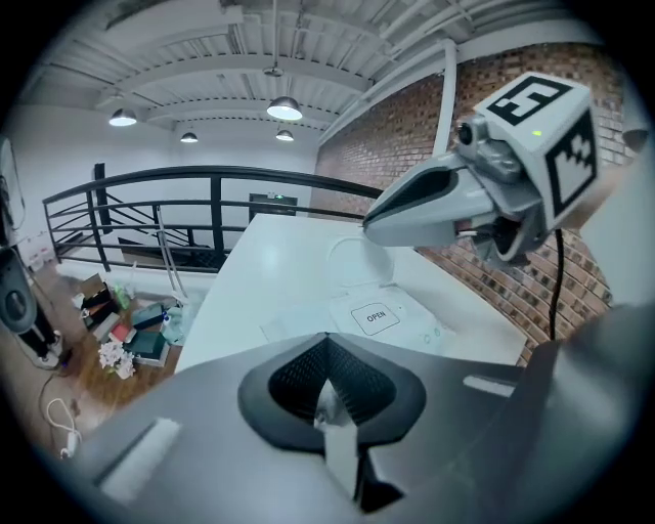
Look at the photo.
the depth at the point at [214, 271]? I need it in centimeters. 115 centimeters
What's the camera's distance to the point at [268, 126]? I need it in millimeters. 4284 millimeters
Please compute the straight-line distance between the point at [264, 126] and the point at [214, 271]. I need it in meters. 5.87 meters
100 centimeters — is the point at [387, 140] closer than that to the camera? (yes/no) no
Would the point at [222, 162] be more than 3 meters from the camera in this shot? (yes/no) yes
